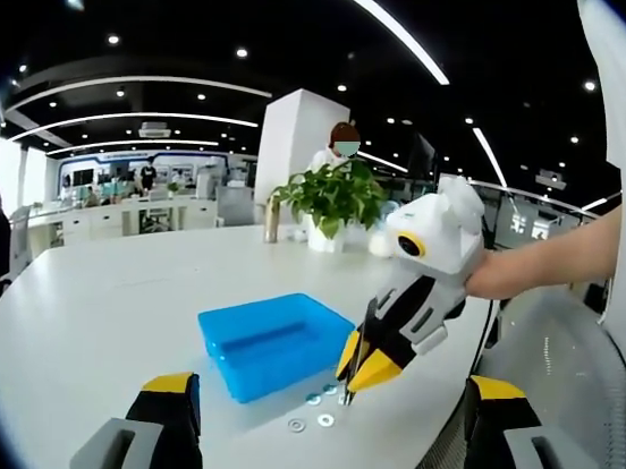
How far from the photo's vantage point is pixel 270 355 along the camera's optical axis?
27.6 centimetres

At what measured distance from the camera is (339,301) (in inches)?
18.33

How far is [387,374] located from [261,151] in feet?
11.81

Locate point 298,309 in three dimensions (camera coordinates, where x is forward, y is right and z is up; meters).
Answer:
(0.359, -0.023, -0.117)

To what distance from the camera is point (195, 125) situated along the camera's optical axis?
4112 mm

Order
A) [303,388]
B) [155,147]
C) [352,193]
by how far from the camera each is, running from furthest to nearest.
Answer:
[155,147], [352,193], [303,388]

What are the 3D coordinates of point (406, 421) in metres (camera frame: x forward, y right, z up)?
(0.176, 0.093, -0.191)

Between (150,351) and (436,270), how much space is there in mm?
354

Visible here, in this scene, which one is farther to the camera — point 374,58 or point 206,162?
point 206,162

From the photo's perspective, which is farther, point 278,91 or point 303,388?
point 278,91

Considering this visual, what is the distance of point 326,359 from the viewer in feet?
0.85

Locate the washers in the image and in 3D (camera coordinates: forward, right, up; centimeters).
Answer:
(321, 420), at (18.2, 0.4, -18.1)

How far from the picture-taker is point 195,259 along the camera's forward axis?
0.63 m

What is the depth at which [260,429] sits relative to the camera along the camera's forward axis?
0.538ft

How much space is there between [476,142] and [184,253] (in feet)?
14.43

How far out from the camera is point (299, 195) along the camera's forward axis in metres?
0.79

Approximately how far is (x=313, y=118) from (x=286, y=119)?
359 millimetres

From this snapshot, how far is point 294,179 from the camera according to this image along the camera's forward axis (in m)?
0.88
